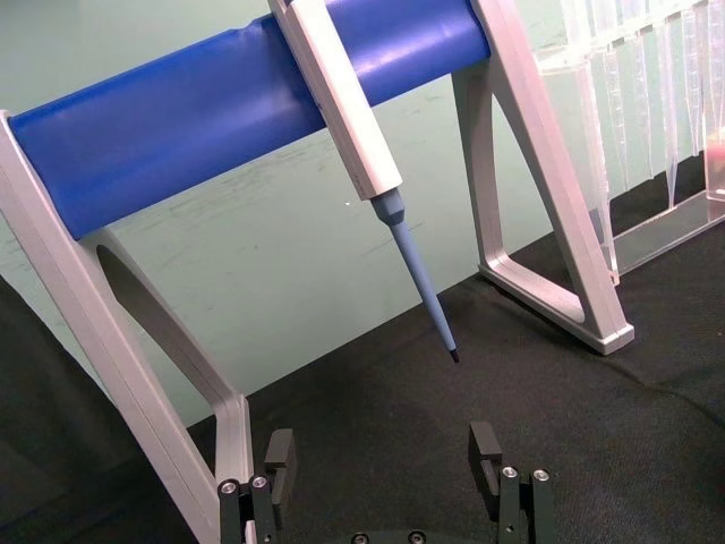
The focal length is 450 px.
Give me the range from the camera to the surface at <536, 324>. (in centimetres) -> Around 35.7 centimetres.
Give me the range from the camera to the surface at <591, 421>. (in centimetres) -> Around 26.3 centimetres.
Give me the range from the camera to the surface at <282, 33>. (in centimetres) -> Around 24.0 centimetres.
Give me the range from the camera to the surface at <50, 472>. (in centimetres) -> Around 53.6 centimetres.
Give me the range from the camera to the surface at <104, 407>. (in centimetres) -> Around 59.4 centimetres.
